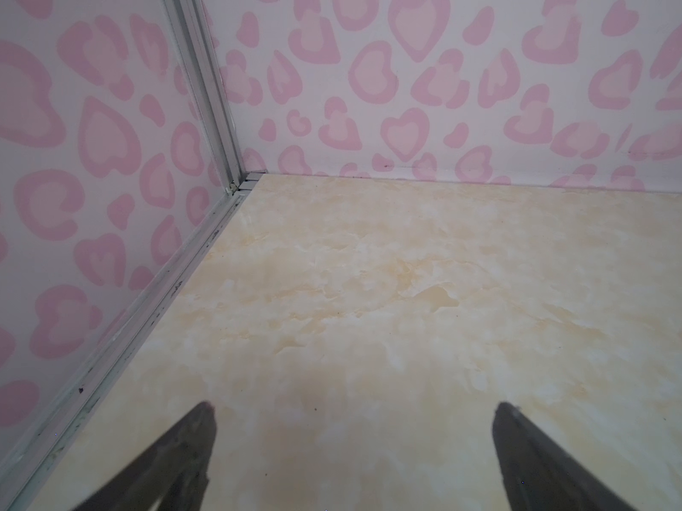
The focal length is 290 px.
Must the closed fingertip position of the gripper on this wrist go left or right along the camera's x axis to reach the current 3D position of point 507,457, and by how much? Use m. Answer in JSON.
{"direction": "right", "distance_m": 0.047}

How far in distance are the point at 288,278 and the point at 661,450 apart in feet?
1.034

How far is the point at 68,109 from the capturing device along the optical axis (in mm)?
275

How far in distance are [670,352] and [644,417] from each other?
7.4cm

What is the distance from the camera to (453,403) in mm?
211

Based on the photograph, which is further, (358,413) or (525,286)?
(525,286)

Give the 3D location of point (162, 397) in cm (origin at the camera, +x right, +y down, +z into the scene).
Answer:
(-13.8, 10.3, 22.7)

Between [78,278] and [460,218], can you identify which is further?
[460,218]

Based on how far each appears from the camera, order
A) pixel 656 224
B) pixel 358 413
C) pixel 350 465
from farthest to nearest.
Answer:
pixel 656 224 > pixel 358 413 > pixel 350 465

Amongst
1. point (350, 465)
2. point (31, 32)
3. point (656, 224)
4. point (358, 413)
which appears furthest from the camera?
point (656, 224)

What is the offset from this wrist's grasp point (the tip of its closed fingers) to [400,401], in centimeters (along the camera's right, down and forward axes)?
(4.2, 5.3, 12.1)

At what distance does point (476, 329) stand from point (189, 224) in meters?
0.413

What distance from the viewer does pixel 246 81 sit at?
0.435 meters

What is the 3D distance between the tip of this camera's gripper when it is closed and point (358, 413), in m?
0.130

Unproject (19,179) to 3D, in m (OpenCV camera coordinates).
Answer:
(-0.263, -0.059, 0.244)

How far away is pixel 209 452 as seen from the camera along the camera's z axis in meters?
0.093

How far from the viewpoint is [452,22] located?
349 millimetres

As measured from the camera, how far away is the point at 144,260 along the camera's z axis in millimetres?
368

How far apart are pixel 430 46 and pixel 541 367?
37.2 cm

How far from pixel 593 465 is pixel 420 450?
0.364ft

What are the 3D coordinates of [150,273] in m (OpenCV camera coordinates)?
(-0.245, 0.021, 0.378)

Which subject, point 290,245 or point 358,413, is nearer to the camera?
point 358,413

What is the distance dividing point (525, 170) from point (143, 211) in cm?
54.5

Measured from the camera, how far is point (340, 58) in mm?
395

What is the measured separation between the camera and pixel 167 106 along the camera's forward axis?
0.385 m

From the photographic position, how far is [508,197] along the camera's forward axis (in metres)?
0.400

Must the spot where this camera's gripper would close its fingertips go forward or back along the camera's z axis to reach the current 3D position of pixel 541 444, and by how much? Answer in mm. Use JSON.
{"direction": "back", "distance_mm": 24}
